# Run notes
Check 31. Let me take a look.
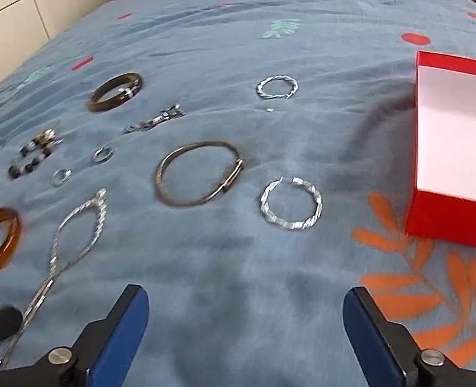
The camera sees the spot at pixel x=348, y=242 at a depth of 180 millimetres.
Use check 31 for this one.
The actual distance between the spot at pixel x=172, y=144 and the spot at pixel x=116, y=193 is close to 64 millimetres.
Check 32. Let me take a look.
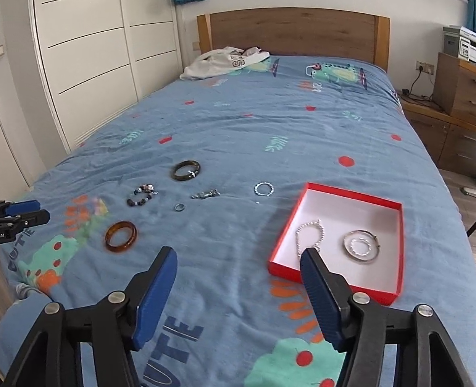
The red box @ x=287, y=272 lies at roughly 325 millimetres from the camera.
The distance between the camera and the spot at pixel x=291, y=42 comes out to 1502 millimetres.
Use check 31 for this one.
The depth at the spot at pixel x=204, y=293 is 173 millimetres.
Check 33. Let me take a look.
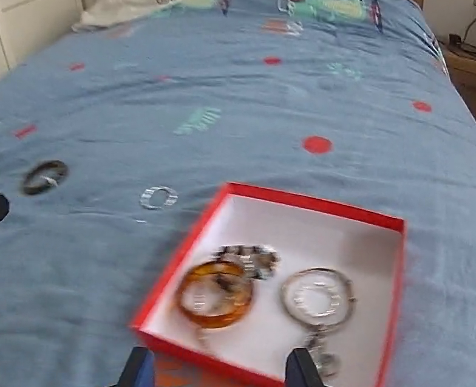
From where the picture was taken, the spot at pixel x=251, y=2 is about 1297 millimetres away.
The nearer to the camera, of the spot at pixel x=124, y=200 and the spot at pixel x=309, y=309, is the spot at pixel x=309, y=309.
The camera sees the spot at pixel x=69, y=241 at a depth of 408 millimetres.
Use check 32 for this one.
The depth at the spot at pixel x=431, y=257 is 307 millimetres.
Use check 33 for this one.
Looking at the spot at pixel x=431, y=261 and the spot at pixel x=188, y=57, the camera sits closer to the spot at pixel x=431, y=261.
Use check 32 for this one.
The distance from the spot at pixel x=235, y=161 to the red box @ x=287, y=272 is 342 millimetres.
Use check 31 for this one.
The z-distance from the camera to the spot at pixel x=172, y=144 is 277 millimetres.
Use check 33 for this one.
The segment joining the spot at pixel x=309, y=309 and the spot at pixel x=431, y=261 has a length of 149 millimetres.
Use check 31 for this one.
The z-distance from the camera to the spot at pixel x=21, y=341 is 172 millimetres.
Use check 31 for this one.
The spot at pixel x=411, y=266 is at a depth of 160 millimetres.
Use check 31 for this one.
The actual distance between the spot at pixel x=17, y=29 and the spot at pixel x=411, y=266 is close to 1643 millimetres.
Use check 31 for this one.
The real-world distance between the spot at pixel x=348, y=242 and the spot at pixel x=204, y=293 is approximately 86 millimetres.
